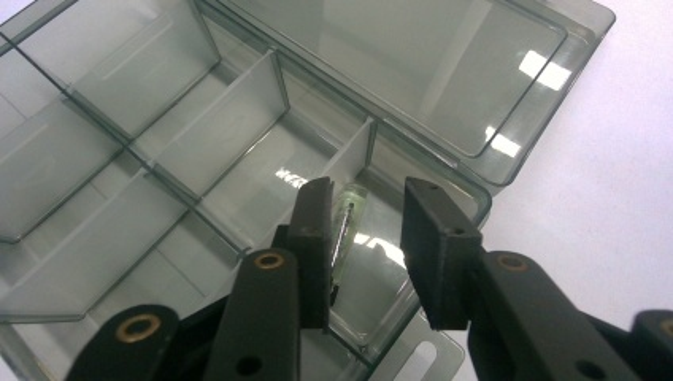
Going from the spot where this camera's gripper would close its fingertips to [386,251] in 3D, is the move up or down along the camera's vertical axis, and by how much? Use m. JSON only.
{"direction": "down", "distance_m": 0.020}

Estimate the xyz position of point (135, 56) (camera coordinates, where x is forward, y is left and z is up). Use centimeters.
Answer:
(14.1, 8.2, 5.5)

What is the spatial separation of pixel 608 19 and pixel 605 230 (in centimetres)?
11.9

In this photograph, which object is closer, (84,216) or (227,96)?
(227,96)

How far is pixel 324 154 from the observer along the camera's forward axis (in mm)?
162

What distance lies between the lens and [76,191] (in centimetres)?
15.8

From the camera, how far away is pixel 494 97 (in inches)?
6.71

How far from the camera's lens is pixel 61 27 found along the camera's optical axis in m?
0.194

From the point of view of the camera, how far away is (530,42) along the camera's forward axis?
18.1 centimetres

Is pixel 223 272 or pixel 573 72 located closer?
pixel 223 272

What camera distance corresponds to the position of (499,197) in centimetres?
15.4

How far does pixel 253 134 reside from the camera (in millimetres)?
157

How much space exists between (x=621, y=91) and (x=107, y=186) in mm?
254

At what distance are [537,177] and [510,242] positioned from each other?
1.36 inches

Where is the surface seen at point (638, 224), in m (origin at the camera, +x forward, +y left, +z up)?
(0.149, -0.132, -0.015)

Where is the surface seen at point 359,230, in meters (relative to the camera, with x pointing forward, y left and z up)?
(0.149, -0.010, -0.018)

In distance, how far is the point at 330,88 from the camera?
14.0cm

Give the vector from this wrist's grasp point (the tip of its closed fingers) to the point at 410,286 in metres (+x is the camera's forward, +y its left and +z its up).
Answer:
(0.028, -0.022, -0.033)

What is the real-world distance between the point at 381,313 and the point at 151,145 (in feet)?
0.433

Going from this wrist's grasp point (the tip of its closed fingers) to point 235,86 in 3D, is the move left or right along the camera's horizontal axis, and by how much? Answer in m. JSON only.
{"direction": "left", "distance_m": 0.046}

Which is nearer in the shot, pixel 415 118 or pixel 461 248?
pixel 461 248

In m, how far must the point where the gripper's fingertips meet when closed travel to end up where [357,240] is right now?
0.039

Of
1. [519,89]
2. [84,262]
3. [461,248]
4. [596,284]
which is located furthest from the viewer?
[519,89]

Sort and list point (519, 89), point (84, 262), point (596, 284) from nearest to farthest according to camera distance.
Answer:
1. point (84, 262)
2. point (596, 284)
3. point (519, 89)

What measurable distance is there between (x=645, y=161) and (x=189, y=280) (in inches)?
8.31

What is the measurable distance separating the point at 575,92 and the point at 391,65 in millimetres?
93

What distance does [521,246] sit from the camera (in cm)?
14.7
